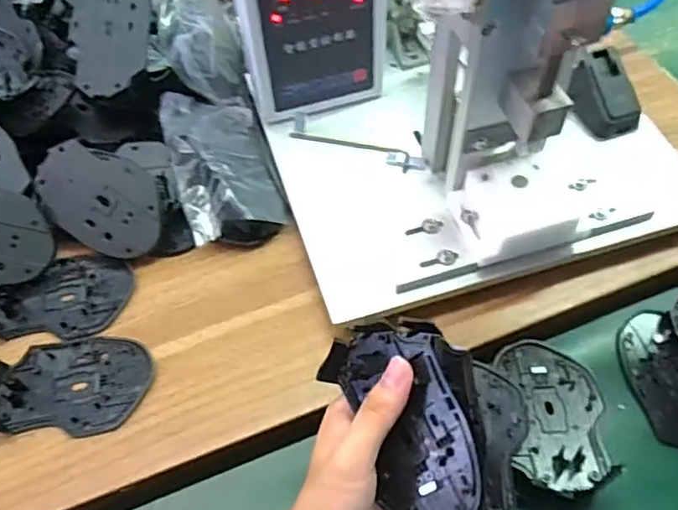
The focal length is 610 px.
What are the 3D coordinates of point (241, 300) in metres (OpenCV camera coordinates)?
(-0.075, 0.036, 0.465)

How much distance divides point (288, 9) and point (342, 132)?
108 millimetres

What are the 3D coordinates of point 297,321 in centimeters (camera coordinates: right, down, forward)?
(-3.2, 5.1, 45.1)

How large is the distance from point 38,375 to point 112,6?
31.9 cm

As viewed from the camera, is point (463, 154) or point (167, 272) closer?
point (463, 154)

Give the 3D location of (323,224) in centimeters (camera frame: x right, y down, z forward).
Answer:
(-1.2, -2.3, 47.0)

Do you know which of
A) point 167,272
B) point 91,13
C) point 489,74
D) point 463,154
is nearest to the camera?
point 489,74

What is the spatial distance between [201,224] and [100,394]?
0.152 meters

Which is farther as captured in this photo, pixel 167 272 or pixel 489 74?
pixel 167 272

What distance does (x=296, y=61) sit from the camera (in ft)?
1.647

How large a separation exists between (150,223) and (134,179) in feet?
0.120

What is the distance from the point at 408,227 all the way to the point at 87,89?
0.299 meters

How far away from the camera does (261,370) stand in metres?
0.433

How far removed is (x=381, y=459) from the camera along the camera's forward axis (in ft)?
1.066

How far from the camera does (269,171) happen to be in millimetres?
510

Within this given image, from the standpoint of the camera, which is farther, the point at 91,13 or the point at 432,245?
the point at 91,13

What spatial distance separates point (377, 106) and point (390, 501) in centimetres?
34.9

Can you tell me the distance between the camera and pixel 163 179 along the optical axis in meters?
0.492

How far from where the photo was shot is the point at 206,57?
20.28 inches

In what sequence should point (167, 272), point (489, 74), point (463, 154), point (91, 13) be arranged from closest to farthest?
point (489, 74)
point (463, 154)
point (167, 272)
point (91, 13)

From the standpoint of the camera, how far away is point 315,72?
0.516 meters

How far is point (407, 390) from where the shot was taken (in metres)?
0.316

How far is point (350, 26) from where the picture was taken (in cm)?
49.4
